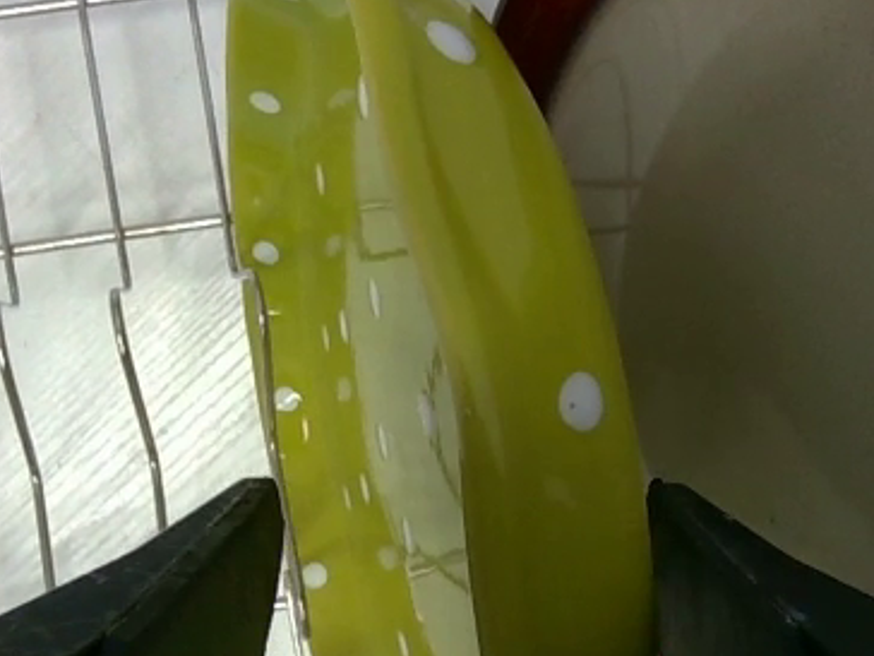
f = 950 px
TCP approach offset of the dark-red-rimmed plate near 848,275 = 2 centimetres
the upright prongs near 8,303 lateral side vs the fingertips = Left
gripper lateral delta to the dark-red-rimmed plate near 848,275 = Right by 6 centimetres
gripper advance to level with the upright prongs near 8,303 = 12 centimetres
